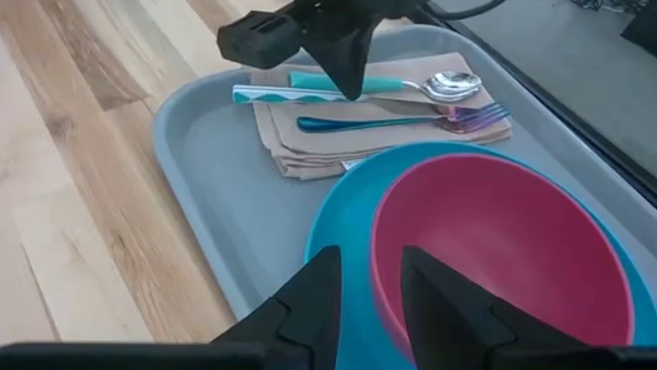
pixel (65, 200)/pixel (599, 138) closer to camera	pixel (65, 200)
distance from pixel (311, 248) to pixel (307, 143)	0.118 metres
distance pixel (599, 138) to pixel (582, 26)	0.915 metres
